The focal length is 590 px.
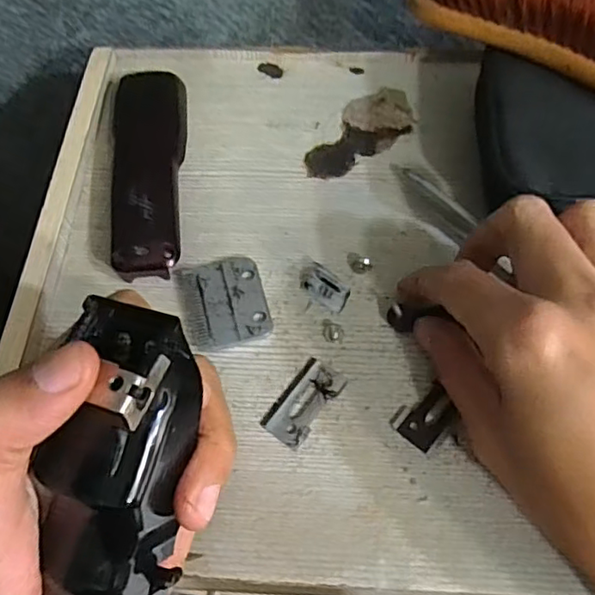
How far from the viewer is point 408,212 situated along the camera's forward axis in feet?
1.021

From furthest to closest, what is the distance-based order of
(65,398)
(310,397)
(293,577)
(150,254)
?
(150,254) → (310,397) → (293,577) → (65,398)

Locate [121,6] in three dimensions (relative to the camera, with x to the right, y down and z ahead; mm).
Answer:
(-114, -189, 382)

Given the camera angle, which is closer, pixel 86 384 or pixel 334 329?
pixel 86 384

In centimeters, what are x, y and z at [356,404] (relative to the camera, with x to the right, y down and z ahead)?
(2.7, 4.8, 26.5)

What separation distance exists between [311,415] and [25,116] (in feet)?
1.190

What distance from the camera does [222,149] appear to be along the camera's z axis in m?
0.336

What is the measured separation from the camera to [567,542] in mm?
193

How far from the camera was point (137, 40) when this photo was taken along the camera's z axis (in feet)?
1.320

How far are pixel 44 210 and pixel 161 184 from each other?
6.3cm

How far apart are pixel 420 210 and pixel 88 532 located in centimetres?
21.9

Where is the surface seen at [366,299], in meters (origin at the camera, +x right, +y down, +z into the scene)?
(0.034, 0.001, 0.290)

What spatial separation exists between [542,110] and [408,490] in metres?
0.183

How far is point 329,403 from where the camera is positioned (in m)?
0.265

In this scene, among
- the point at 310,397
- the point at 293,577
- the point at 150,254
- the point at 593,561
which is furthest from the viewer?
the point at 150,254

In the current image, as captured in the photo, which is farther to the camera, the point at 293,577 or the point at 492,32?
the point at 492,32

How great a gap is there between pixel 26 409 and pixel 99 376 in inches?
0.81

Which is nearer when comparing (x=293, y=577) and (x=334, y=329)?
(x=293, y=577)

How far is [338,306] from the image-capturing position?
283 mm

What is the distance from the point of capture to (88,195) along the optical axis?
0.327 metres

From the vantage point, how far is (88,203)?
32.5 centimetres

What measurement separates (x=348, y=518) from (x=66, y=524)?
0.368ft

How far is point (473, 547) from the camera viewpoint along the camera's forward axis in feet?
0.776
